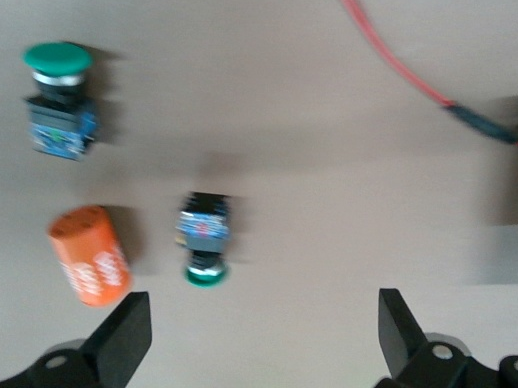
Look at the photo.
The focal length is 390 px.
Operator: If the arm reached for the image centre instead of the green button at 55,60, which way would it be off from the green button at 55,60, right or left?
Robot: Right
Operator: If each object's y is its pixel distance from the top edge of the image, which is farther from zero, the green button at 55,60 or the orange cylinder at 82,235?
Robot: The orange cylinder
